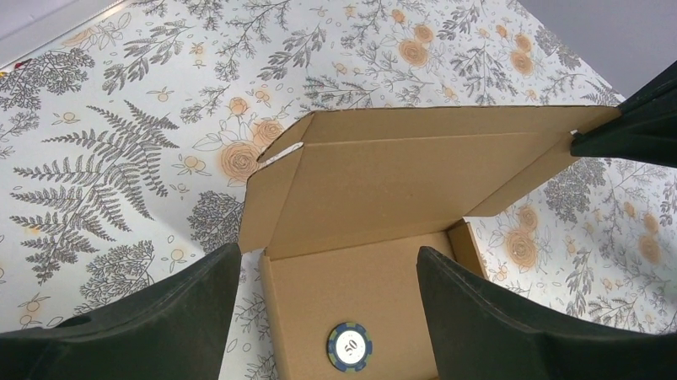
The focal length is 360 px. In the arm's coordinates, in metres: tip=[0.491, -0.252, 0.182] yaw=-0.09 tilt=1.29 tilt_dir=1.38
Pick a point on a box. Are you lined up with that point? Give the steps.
Box: at (367, 195)
Going straight down, the gripper lands at: (272, 301)
Offset right in the picture ≈ 0.044 m
Offset up in the picture ≈ 0.058 m
Picture right, in the arm's axes = (cos(yaw), sin(yaw)) = (cos(-0.09), sin(-0.09)) = (0.996, -0.090)
Picture up, in the arm's axes = (-sin(yaw), cos(yaw)) = (0.090, 0.996)
Move = offset right · picture right + offset up · picture up = 0.044 · (0.996, -0.090) + 0.058 · (0.090, 0.996) = (0.049, 0.054) m
New position = tip + move = (0.491, -0.252) + (0.049, 0.054) = (0.540, -0.198) m
Distance to move = √(0.049² + 0.054²) = 0.073 m
Lined up (within 0.02 m)? 0.073 ≥ 0.02, so no
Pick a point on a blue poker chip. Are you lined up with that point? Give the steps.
Blue poker chip: at (350, 345)
Going straight down, the gripper lands at: (272, 301)
Offset right in the picture ≈ 0.070 m
Offset up in the picture ≈ -0.031 m
Picture right, in the arm's axes = (cos(yaw), sin(yaw)) = (cos(-0.09), sin(-0.09)) = (0.996, -0.090)
Picture up, in the arm's axes = (-sin(yaw), cos(yaw)) = (0.090, 0.996)
Move = offset right · picture right + offset up · picture up = 0.070 · (0.996, -0.090) + (-0.031) · (0.090, 0.996) = (0.067, -0.037) m
New position = tip + move = (0.491, -0.252) + (0.067, -0.037) = (0.558, -0.289) m
Distance to move = √(0.067² + (-0.037)²) = 0.077 m
Lined up (within 0.02 m)? 0.077 ≥ 0.02, so no
